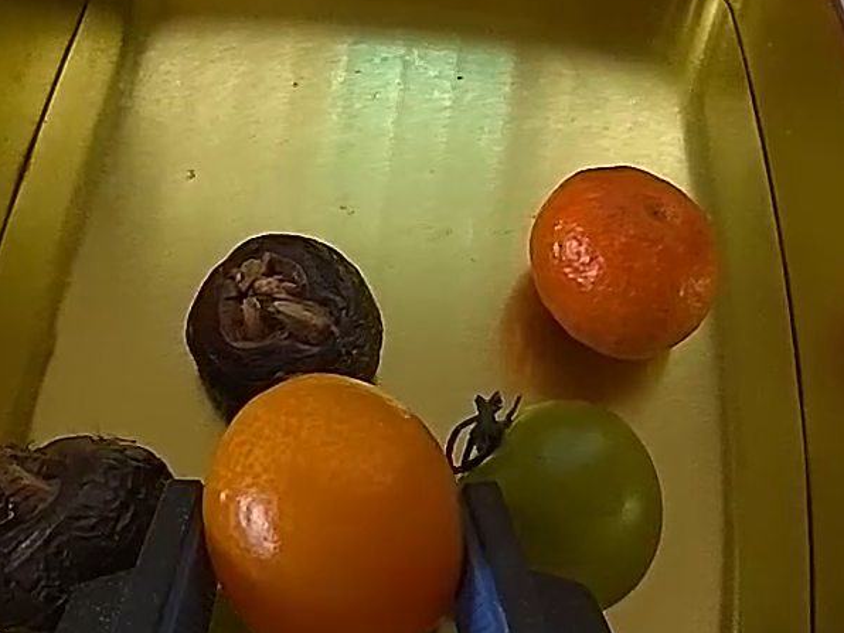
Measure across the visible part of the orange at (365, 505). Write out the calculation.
Physical span: about 3.1 cm
Edge pixels: (214, 569), (451, 470)
Apparent span = sqrt((451 - 214)^2 + (569 - 470)^2) = 257 px
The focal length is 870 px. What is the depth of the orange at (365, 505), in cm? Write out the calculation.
Distance = focal length * physical span / apparent span = 870 * 3.1 / 257 = 10.5 cm
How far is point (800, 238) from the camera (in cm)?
17.5
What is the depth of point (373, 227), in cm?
18.6
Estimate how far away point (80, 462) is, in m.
0.130
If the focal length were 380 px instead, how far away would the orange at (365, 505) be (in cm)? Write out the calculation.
Distance = focal length * physical span / apparent span = 380 * 3.1 / 257 = 4.6 cm
